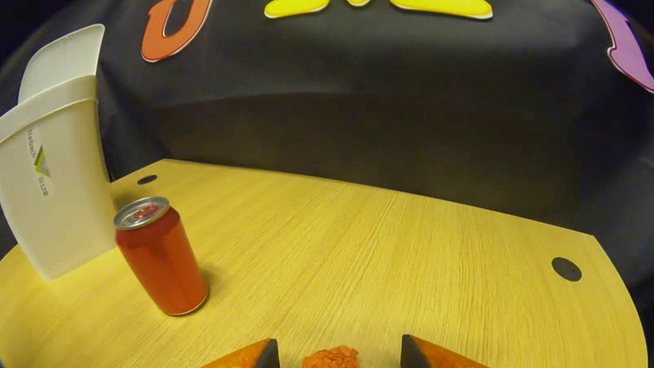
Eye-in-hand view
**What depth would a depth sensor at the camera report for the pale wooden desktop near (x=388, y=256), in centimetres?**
28.3

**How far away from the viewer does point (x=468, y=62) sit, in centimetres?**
28.4

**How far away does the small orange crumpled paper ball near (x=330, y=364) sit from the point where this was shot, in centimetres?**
13.2

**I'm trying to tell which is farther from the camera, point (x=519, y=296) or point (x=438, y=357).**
point (x=519, y=296)

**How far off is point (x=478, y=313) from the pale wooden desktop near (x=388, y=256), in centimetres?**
12.8

